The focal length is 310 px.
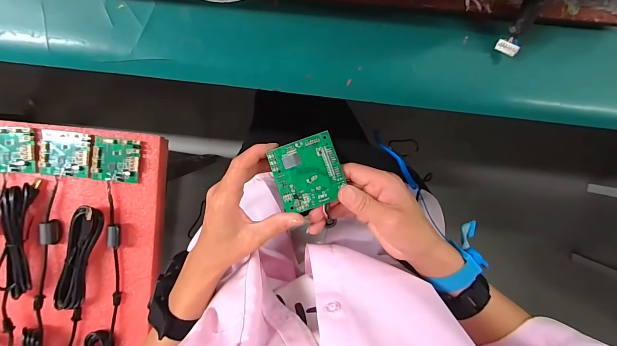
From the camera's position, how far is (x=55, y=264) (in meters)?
0.427

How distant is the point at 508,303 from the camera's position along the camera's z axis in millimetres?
305

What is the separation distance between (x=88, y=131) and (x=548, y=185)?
1448 mm

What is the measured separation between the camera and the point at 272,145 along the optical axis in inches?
10.83

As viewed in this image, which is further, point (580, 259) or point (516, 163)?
point (516, 163)

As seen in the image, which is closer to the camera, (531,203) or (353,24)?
(353,24)

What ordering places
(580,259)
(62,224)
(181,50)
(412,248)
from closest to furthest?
(181,50) → (412,248) → (62,224) → (580,259)

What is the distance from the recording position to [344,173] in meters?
0.272

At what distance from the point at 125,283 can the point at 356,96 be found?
42.3 cm

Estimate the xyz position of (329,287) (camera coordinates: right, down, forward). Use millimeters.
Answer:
(19, 103, 277)

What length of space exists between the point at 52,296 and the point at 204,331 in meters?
0.326

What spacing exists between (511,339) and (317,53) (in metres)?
0.310

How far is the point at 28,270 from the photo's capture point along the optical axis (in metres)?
0.416

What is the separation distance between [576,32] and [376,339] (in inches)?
11.65

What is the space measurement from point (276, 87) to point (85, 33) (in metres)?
0.136

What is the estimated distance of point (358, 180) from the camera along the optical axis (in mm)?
270

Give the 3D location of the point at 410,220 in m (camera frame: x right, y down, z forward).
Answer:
(0.082, 0.038, 0.249)

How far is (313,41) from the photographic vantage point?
230 mm

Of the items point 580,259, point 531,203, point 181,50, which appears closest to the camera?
point 181,50

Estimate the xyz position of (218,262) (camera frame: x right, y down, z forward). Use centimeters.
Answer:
(-8.2, 8.1, 28.0)

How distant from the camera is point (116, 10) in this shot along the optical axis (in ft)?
0.710

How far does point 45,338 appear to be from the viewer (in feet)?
1.442

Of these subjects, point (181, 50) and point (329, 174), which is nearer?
point (181, 50)
